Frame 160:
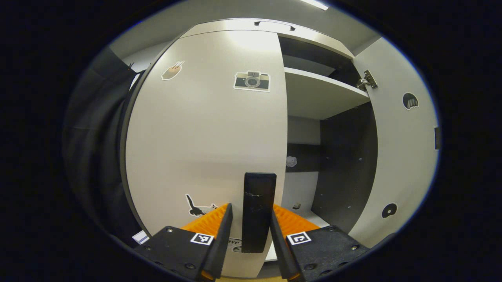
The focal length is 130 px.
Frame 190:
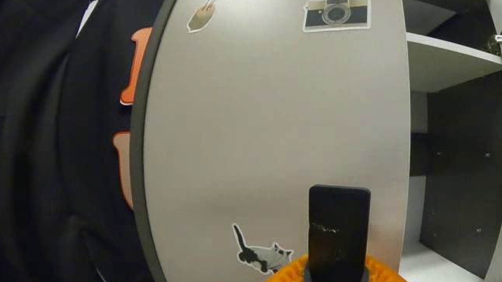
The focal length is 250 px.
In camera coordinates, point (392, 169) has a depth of 0.157 meters.
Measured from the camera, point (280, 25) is 0.214 meters away.
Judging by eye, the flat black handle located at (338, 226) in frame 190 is 0.124 meters from the camera.
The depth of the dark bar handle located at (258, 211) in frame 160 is 0.118 meters.
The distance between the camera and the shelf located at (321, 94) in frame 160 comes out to 0.243 meters.
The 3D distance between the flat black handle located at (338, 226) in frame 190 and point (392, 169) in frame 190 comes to 0.071 meters.
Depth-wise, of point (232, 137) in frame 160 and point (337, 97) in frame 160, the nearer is point (232, 137) in frame 160.
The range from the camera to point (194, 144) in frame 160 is 0.148 meters.
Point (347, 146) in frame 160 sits 0.303 meters from the camera.
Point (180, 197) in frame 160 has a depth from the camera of 0.142 meters.
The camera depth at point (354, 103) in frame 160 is 0.239 meters.
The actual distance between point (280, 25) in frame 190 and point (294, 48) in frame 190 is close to 0.037 meters.
